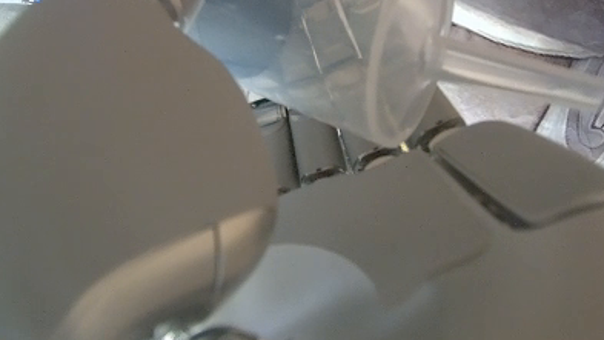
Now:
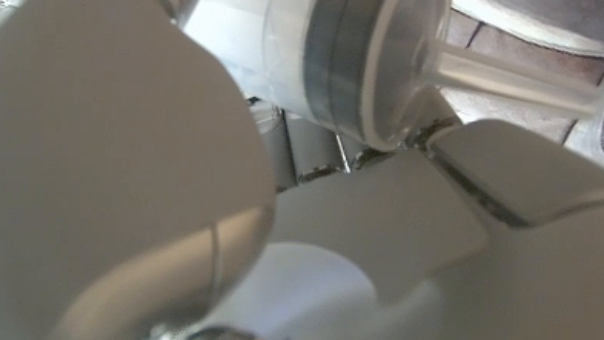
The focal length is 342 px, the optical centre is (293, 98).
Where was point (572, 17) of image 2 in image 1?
[536, 18]
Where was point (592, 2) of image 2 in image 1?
[555, 3]
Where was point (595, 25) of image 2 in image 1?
[558, 25]
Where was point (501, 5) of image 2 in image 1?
[470, 6]
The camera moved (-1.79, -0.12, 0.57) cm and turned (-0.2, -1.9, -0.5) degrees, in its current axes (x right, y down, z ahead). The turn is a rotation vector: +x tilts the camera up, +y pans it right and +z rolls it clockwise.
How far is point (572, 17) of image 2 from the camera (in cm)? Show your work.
Same point in image 1: (536, 18)
Lens distortion: small, but non-square pixels can throw off triangulation
Estimated depth ≈ 43.5 cm
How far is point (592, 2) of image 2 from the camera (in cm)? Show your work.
Same point in image 1: (555, 3)
Lens distortion: small, but non-square pixels can throw off triangulation
Estimated depth ≈ 43.0 cm
